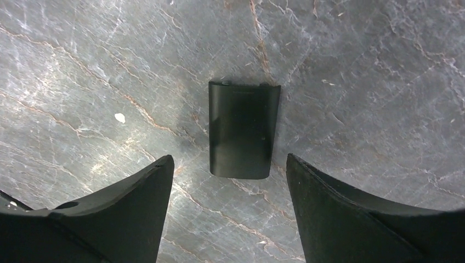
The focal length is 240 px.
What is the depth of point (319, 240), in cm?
9.3
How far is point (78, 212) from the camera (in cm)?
6.3
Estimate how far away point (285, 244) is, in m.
0.210
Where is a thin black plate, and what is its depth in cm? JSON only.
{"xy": [243, 104], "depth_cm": 13.2}
